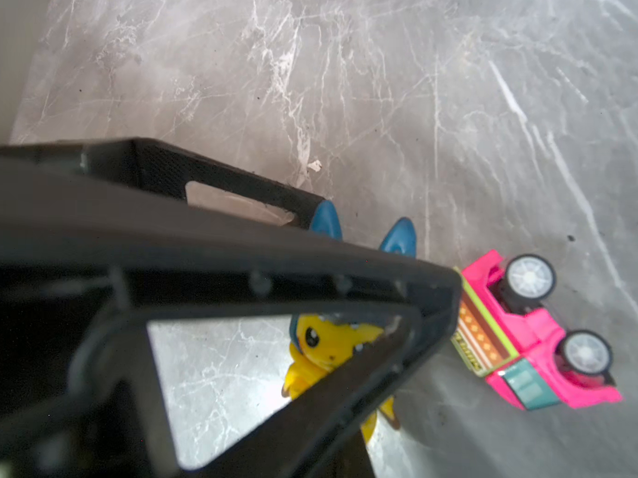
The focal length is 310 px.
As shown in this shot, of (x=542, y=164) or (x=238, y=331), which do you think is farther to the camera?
(x=238, y=331)

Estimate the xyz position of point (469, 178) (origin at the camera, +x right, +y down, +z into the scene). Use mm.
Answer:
(64, -24, 128)

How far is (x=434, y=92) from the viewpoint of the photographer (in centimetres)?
14.2

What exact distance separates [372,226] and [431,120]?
2.10 inches

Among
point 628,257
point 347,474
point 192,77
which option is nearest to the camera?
point 347,474

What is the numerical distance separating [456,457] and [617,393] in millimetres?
57

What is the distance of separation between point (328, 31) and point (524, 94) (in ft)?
0.361

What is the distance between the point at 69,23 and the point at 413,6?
0.345 meters

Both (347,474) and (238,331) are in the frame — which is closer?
(347,474)

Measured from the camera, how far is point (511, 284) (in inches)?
3.53

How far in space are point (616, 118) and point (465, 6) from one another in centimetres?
8.2

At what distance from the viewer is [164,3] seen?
9.93 inches

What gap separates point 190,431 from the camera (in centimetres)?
15.8

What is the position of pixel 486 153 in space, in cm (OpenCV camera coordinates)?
(7.1, -3.4, 12.7)

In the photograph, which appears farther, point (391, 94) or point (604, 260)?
point (391, 94)

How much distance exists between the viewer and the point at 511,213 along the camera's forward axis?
0.389 ft

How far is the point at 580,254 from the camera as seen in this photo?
10.7 centimetres

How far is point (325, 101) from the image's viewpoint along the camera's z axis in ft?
0.546

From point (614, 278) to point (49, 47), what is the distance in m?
0.470

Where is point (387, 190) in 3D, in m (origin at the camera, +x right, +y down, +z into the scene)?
(0.032, -0.021, 0.142)

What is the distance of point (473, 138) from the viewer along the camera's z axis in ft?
0.428

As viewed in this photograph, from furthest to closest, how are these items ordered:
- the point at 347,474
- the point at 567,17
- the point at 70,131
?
the point at 70,131, the point at 567,17, the point at 347,474

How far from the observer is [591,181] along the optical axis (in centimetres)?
11.0
